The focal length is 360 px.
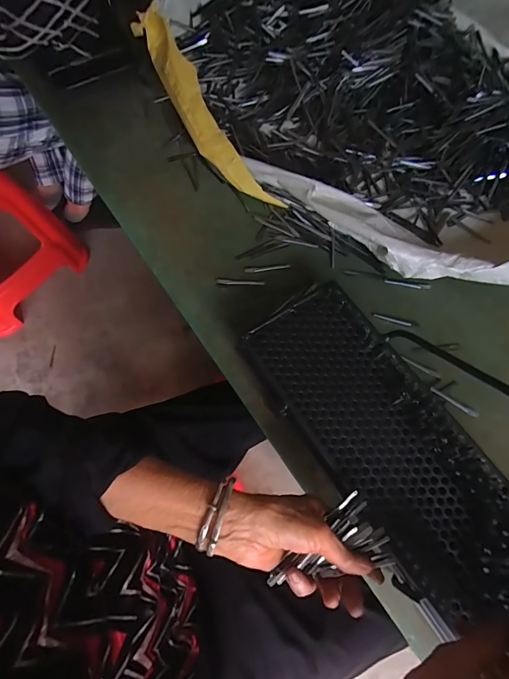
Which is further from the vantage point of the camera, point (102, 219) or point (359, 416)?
point (102, 219)

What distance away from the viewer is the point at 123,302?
1186 millimetres

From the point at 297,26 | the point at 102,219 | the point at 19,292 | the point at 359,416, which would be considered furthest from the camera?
the point at 102,219

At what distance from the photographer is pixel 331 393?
1.314 ft

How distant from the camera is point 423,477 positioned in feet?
1.22

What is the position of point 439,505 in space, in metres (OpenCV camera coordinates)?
(0.188, 0.168, 0.363)

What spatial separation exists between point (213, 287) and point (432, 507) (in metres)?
0.38

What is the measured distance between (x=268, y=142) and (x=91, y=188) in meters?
0.70

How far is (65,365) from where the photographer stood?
1.10m

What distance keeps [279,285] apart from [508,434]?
13.93 inches

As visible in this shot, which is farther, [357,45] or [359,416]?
[357,45]

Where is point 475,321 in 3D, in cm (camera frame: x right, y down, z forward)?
(31.3, -2.6, 50.7)

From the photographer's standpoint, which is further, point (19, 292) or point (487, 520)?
point (19, 292)

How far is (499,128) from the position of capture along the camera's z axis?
575mm

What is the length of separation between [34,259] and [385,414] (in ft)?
3.54

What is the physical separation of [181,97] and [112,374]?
773 millimetres

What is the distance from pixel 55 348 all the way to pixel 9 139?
1.938ft

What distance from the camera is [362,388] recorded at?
1.329ft

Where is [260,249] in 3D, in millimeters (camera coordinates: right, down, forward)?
(9, -136, 540)

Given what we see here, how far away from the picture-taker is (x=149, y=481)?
0.30 metres

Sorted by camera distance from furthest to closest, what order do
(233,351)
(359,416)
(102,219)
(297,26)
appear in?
1. (102,219)
2. (297,26)
3. (233,351)
4. (359,416)

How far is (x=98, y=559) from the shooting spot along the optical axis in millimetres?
326

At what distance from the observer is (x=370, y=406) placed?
395 millimetres
